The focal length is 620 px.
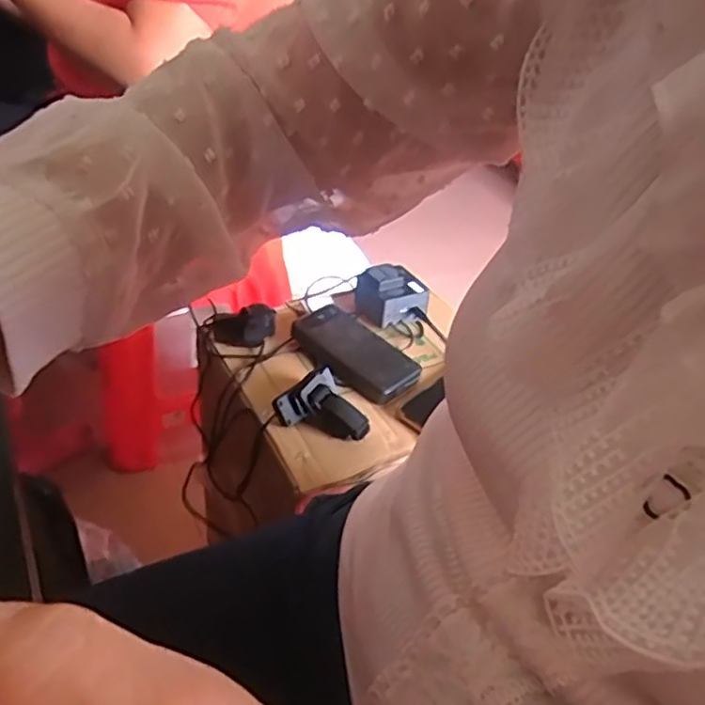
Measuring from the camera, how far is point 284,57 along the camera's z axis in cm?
26.8

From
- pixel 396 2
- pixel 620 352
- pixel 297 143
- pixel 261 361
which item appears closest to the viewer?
pixel 620 352

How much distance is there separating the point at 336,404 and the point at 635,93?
479 mm

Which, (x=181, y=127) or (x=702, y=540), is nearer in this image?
(x=702, y=540)

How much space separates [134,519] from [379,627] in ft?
3.34

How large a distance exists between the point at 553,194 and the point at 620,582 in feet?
0.42

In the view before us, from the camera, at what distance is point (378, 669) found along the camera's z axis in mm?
294

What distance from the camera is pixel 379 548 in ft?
1.12

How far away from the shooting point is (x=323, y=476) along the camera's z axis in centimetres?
60.5

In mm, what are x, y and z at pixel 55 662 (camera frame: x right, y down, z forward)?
(-56, 58, 115)

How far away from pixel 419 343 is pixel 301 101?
535mm

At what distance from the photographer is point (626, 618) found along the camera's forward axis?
17.1cm

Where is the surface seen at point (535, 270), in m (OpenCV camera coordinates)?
(0.067, -0.030, 0.227)

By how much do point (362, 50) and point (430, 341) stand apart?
1.853ft

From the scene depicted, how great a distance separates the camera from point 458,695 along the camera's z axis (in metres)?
0.25

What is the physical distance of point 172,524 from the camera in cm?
124.9

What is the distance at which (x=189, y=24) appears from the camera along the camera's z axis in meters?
0.76

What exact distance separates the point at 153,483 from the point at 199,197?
1.06 metres

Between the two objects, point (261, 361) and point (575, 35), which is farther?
point (261, 361)

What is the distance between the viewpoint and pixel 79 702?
0.11 meters

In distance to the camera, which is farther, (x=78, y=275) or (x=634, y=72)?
(x=78, y=275)

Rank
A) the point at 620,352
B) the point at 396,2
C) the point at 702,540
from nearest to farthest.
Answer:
the point at 702,540 → the point at 620,352 → the point at 396,2

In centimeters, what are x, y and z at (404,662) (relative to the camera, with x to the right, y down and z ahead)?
(2.4, 14.2, 28.2)
